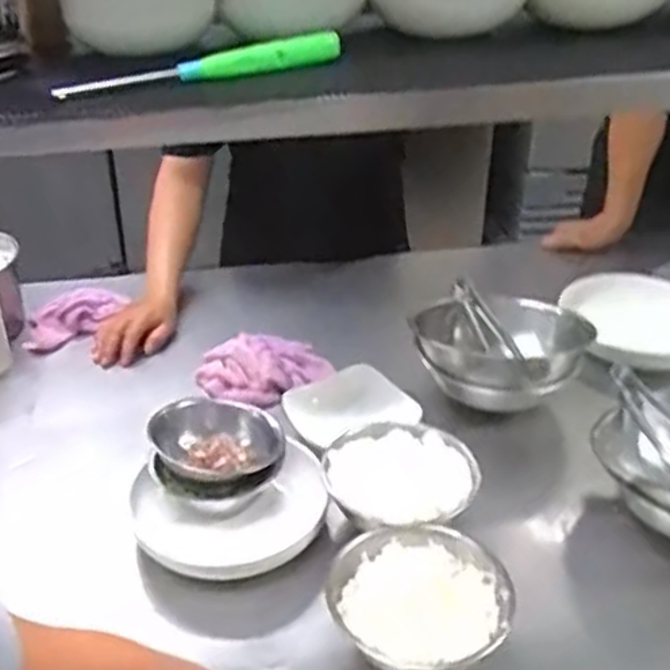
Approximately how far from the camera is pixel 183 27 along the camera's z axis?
1055 millimetres

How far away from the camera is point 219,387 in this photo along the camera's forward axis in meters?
1.23

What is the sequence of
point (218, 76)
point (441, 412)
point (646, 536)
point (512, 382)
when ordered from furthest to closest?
point (441, 412) → point (512, 382) → point (646, 536) → point (218, 76)

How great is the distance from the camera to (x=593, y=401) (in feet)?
3.69

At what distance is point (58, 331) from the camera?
4.477 ft

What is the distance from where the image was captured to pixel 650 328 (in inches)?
50.81

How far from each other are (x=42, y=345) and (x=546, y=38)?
871 millimetres

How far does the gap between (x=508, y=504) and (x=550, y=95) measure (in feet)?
1.68

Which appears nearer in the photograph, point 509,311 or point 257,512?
point 257,512

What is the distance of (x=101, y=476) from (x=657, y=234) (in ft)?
3.54

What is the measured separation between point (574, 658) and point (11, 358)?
87.6 cm

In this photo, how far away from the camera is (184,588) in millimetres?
934

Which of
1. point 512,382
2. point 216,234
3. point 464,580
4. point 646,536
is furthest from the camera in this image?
point 216,234

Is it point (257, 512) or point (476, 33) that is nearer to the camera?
point (476, 33)

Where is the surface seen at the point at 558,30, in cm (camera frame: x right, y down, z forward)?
(23.2, -31.8, 92.7)

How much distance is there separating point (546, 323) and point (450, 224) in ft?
2.29

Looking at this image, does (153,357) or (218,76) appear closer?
(218,76)

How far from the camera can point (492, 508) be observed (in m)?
1.09

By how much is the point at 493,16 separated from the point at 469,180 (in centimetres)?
95.4

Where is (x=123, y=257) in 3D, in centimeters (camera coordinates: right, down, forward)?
(-59.5, -21.9, 239.3)

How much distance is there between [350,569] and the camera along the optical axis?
86.6cm

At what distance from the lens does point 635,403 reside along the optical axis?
42.42 inches

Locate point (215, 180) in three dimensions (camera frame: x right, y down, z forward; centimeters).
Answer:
(-20.8, -26.9, 149.1)
